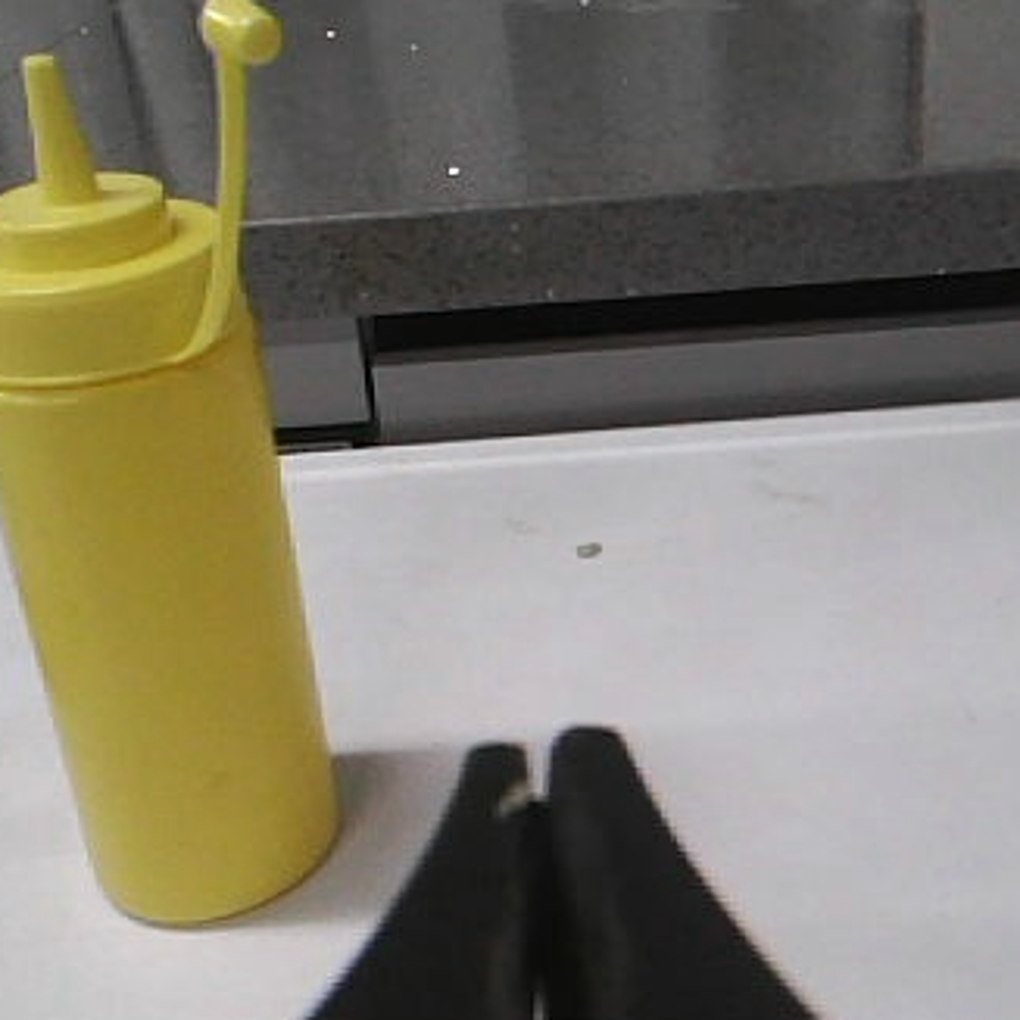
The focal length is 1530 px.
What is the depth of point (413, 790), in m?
0.415
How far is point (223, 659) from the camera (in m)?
0.347
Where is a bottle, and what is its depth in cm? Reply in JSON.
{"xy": [104, 350], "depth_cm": 30.8}
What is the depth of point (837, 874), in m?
0.373
